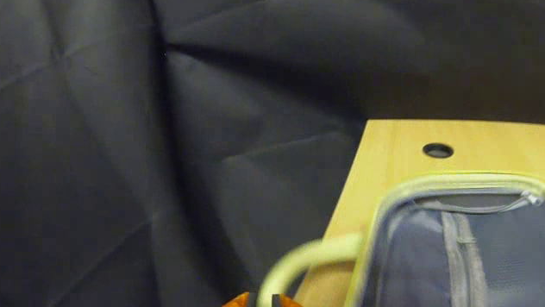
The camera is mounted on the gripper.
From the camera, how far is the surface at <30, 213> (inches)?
12.8 inches.

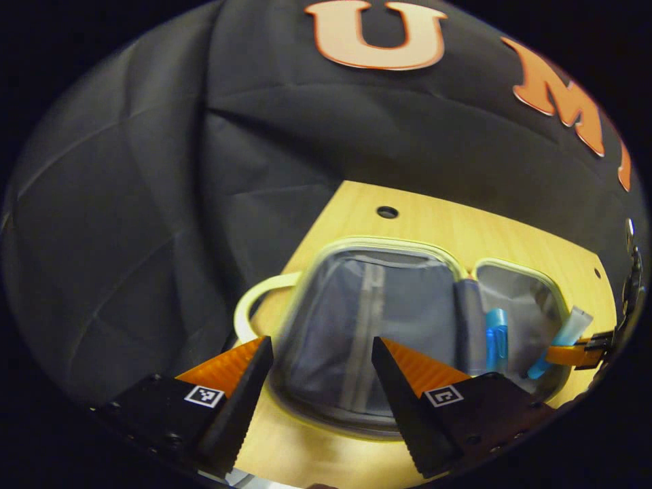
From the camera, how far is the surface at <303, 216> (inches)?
28.8 inches.

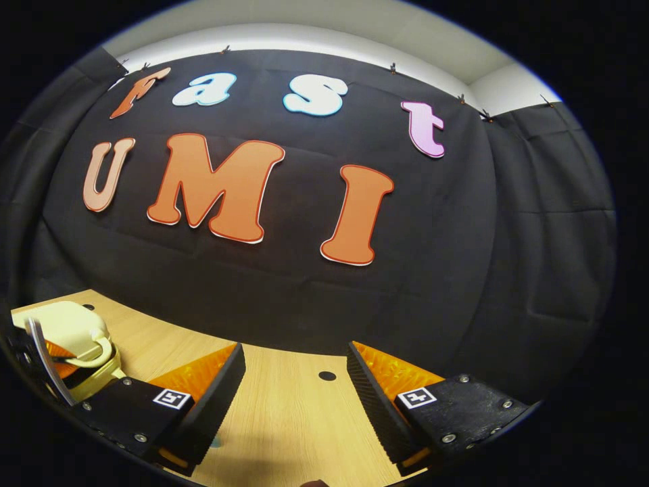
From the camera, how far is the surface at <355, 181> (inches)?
22.7 inches.

